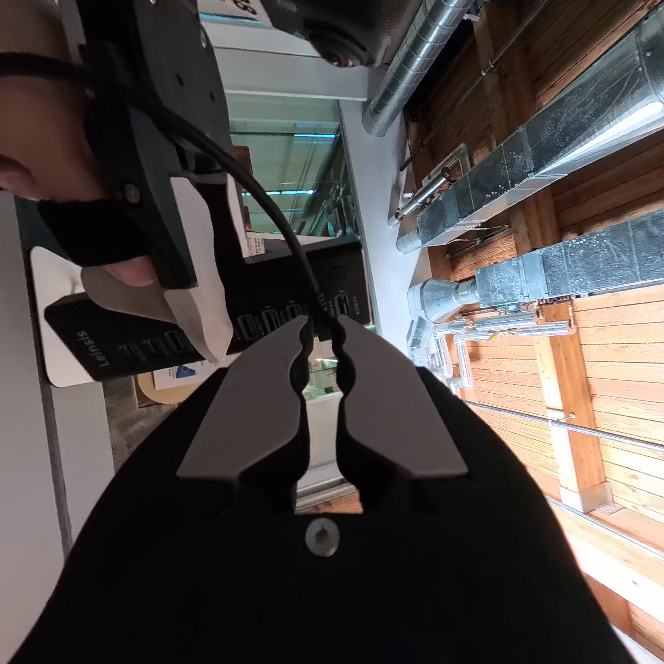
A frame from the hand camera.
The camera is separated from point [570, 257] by 1.7 metres.
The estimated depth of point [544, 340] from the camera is 2.2 metres.
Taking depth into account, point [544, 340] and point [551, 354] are 0.1 metres apart.
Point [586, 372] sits 2.3 metres from the camera.
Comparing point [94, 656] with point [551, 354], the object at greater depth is point [551, 354].
